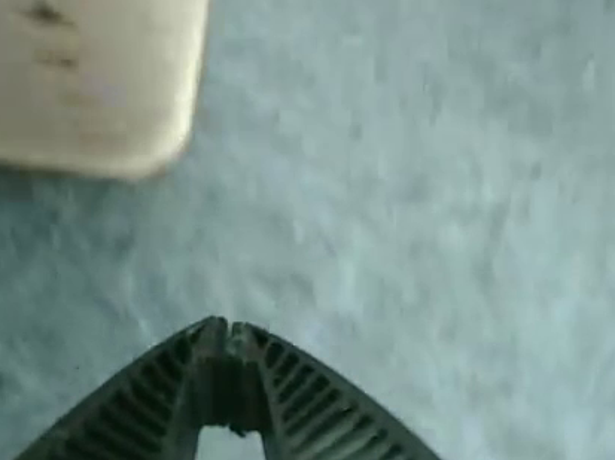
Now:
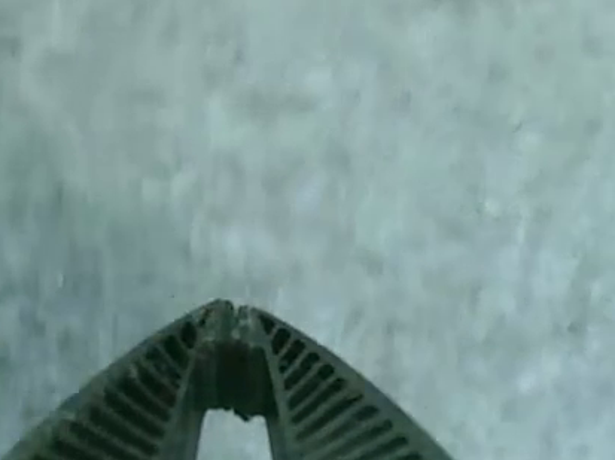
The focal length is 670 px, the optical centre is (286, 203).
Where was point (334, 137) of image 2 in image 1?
out of view
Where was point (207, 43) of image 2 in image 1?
[475, 348]
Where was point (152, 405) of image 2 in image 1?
on the gripper
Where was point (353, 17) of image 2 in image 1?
out of view
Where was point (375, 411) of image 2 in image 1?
on the gripper
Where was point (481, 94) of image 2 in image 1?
out of view
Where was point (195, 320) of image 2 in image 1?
on the gripper
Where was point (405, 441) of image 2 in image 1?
on the gripper
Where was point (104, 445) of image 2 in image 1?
on the gripper
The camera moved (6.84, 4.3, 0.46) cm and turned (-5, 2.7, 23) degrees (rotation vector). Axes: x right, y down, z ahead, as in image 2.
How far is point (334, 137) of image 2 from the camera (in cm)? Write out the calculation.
In image 1: out of view, so can't triangulate
Estimated depth ≈ 16.8 cm
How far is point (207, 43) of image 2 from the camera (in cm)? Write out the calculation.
In image 1: (475, 348)
Lens distortion: small
Without the rotation = (475, 348) rotated by (5, -2.7, -23) degrees = (469, 211)
Disparity in x = 469 - 207 = 262 px
Pixels from centre = 469 - 286 = 183 px
Depth = (focal length * move right - pixels from centre * move ahead) / disparity = (670 * 6.84 - 183 * 0.46) / 262 = (4582.8 - 84.18) / 262 = 4498.62 / 262 = 17.2 cm
